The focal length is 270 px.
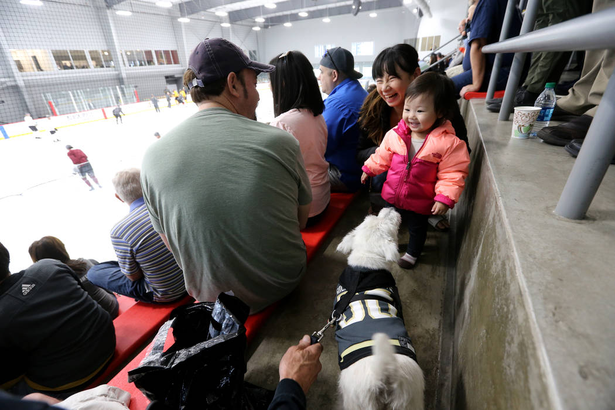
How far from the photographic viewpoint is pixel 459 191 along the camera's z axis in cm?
119

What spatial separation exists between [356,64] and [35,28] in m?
14.7

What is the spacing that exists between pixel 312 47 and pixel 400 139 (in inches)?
769

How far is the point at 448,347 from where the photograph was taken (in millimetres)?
1012

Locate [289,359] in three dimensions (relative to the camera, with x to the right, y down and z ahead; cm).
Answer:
(-5, 47, 82)

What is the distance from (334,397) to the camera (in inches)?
36.8

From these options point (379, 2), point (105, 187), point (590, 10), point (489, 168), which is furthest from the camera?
point (379, 2)

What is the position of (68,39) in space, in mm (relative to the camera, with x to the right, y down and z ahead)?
(-8823, -6117, 9938)

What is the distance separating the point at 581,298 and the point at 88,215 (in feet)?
24.9

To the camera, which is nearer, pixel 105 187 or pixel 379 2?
pixel 105 187

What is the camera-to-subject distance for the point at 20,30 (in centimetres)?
873

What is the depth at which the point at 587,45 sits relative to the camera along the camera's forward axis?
0.39 meters

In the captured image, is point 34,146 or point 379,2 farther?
point 379,2

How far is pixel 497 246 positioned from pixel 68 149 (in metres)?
8.04

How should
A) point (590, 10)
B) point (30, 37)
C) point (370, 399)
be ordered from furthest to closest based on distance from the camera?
point (30, 37), point (590, 10), point (370, 399)

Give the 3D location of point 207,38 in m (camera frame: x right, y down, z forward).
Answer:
(-0.44, -0.74, 1.19)

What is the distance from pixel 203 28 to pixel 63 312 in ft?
52.9

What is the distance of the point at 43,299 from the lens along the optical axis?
120 cm

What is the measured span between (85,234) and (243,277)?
5.70 metres

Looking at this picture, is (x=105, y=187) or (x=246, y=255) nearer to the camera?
(x=246, y=255)

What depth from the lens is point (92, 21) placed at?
1037 centimetres

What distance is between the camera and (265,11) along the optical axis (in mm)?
15703

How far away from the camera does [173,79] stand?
14.7 meters
